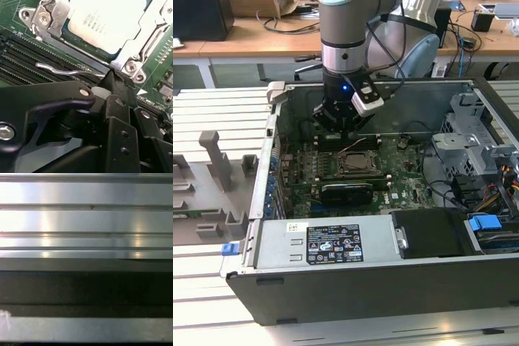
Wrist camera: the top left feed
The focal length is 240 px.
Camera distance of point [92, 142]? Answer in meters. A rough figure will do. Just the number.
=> 0.11
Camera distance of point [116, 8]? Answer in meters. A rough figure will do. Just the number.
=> 0.16
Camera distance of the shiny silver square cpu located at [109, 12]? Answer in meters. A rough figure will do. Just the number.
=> 0.16
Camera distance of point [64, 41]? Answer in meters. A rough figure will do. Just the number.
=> 0.17
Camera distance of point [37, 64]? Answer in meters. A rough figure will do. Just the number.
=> 0.18
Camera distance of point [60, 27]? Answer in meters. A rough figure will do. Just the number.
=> 0.16
